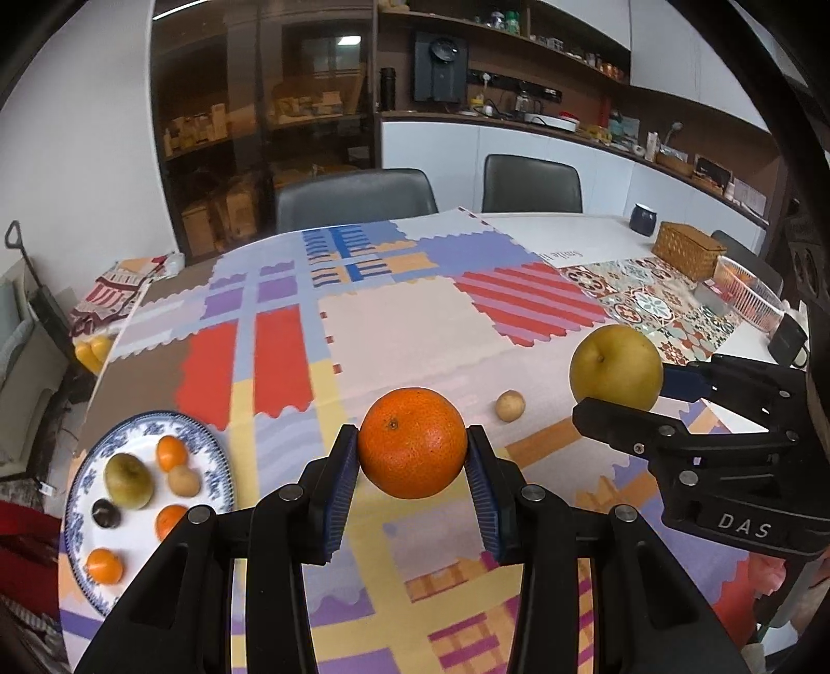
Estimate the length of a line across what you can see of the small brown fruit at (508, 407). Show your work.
True size ≈ 2.8 cm
Endpoints: (498, 418), (521, 394)
Size in pixels = √((521 - 498)² + (418 - 394)²) = 33 px
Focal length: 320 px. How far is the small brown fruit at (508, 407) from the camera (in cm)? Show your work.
Distance = focal length × true size / size in pixels = 320 × 2.8 / 33 = 27.2 cm
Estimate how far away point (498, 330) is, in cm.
36.4
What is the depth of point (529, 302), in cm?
41.1
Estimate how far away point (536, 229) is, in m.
0.644
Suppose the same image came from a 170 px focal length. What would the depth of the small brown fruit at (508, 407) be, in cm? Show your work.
Distance = focal length × true size / size in pixels = 170 × 2.8 / 33 = 14.4 cm
